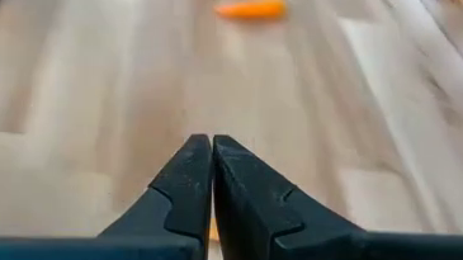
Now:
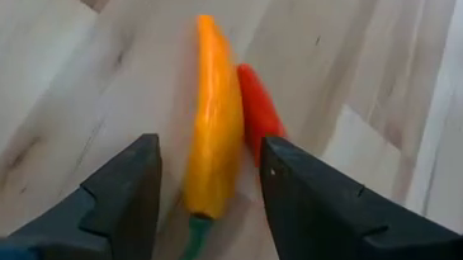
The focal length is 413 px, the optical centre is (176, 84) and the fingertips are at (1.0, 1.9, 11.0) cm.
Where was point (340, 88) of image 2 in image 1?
[331, 161]
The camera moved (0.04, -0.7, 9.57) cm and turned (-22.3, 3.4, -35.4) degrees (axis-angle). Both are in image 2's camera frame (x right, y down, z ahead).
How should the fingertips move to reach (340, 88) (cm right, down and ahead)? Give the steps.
Same point in image 1: (331, 161)
Lens distortion: small
Corrected for the turn = (331, 161) rotated by (22.3, -3.4, 35.4) degrees = (278, 74)
Parallax in x = 278 - 340 = -62 px
Pixels from centre = 278 - 176 = 102 px
Depth = (focal length * move right - pixels from centre * move ahead) / parallax = (413 * 0.04 - 102 * 9.57) / (-62) = (16.52 - 976.14) / (-62) = -959.62 / (-62) = 15.5 cm
Right of the camera = (x - centre x) * depth / focal length = (340 - 176) * 15.5 / 413 = 6.2 cm
Down from the camera = (y - centre y) * depth / focal length = (88 - 84) * 15.5 / 413 = 0.2 cm
From the fingertips = (right, down, depth) - fingertips = (6.2, 0.2, 15.5) - (1.0, 1.9, 11.0) = (5.2, -1.7, 4.5) cm
Would the fingertips close on that exact spot? no
